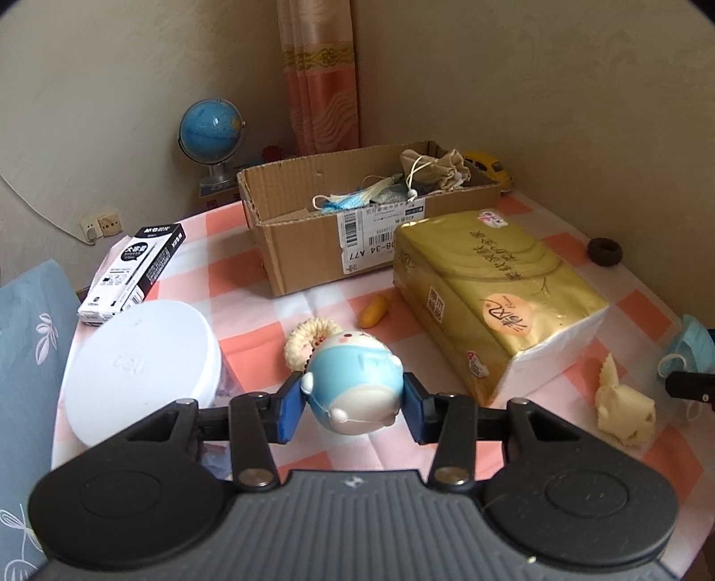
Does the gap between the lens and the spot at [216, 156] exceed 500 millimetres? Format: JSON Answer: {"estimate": true}
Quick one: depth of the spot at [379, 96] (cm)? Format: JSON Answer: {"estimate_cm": 67.7}
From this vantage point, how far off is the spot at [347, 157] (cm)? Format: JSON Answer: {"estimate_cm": 34.3}
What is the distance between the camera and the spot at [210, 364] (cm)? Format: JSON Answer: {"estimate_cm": 14.3}
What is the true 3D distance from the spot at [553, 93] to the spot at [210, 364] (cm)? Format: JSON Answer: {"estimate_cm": 45.1}
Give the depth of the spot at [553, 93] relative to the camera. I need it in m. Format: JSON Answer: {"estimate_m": 0.296}
